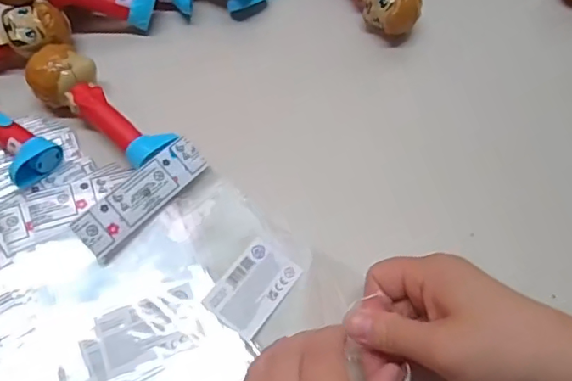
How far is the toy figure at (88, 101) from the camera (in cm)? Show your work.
Edges: (35, 52), (153, 156)
True span ≈ 11.4 cm
Span in pixels = √((153 − 35)² + (156 − 52)²) = 157 px
Focal length ≈ 520 px
Distance = focal length × true span ÷ span in pixels = 520 × 11.4 ÷ 157 = 37.8 cm
